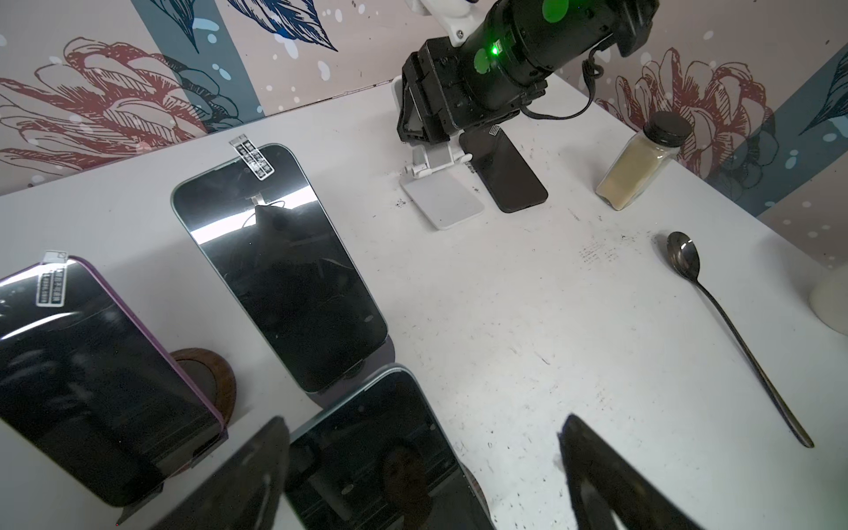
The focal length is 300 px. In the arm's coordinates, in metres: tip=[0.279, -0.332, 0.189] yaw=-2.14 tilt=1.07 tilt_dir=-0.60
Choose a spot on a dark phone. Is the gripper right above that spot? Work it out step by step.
Dark phone: pixel (382, 449)
Going straight down, the gripper lands at: (414, 444)
Error right in the image: about -0.015 m
Error up in the image: about -0.002 m
Image right, in the arm's axes = (cos(yaw), sin(yaw)) = (cos(-2.14), sin(-2.14)) = (-0.539, -0.842)
Image up, in the arm's axes = (-sin(yaw), cos(yaw)) = (0.842, -0.539)
Move = error right * image right + error up * image up = -0.015 * (-0.539, -0.842) + (-0.002) * (0.842, -0.539) = (0.006, 0.014) m
Target = tip + move = (0.279, -0.332) + (0.006, 0.014) = (0.285, -0.318) m
Length of the move = sqrt(0.006^2 + 0.014^2) = 0.015 m
Lined up (within 0.02 m)? 0.015 < 0.02, so yes
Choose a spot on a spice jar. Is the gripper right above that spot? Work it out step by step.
Spice jar: pixel (642, 161)
Going straight down, the gripper lands at: (414, 444)
Error right in the image: about 0.258 m
Error up in the image: about 0.265 m
Image right, in the arm's axes = (cos(yaw), sin(yaw)) = (cos(-2.14), sin(-2.14)) = (-0.539, -0.842)
Image up, in the arm's axes = (-sin(yaw), cos(yaw)) = (0.842, -0.539)
Move = error right * image right + error up * image up = 0.258 * (-0.539, -0.842) + 0.265 * (0.842, -0.539) = (0.084, -0.360) m
Target = tip + move = (0.279, -0.332) + (0.084, -0.360) = (0.363, -0.692) m
Length of the move = sqrt(0.084^2 + (-0.360)^2) = 0.370 m
Lined up (within 0.02 m)? 0.370 >= 0.02, so no
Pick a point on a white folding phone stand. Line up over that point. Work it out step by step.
White folding phone stand: pixel (442, 201)
Going straight down, the gripper lands at: (414, 444)
Error right in the image: about 0.038 m
Error up in the image: about 0.263 m
Image right, in the arm's axes = (cos(yaw), sin(yaw)) = (cos(-2.14), sin(-2.14)) = (-0.539, -0.842)
Image up, in the arm's axes = (-sin(yaw), cos(yaw)) = (0.842, -0.539)
Move = error right * image right + error up * image up = 0.038 * (-0.539, -0.842) + 0.263 * (0.842, -0.539) = (0.201, -0.174) m
Target = tip + move = (0.279, -0.332) + (0.201, -0.174) = (0.480, -0.506) m
Length of the move = sqrt(0.201^2 + (-0.174)^2) = 0.266 m
Already lined up (within 0.02 m)? 0.266 >= 0.02, so no
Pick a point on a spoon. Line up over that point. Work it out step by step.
Spoon: pixel (735, 331)
Going straight down, the gripper lands at: (414, 444)
Error right in the image: about 0.337 m
Error up in the image: about 0.104 m
Image right, in the arm's axes = (cos(yaw), sin(yaw)) = (cos(-2.14), sin(-2.14)) = (-0.539, -0.842)
Image up, in the arm's axes = (-sin(yaw), cos(yaw)) = (0.842, -0.539)
Move = error right * image right + error up * image up = 0.337 * (-0.539, -0.842) + 0.104 * (0.842, -0.539) = (-0.094, -0.340) m
Target = tip + move = (0.279, -0.332) + (-0.094, -0.340) = (0.185, -0.672) m
Length of the move = sqrt((-0.094)^2 + (-0.340)^2) = 0.353 m
Already lined up (within 0.02 m)? 0.353 >= 0.02, so no
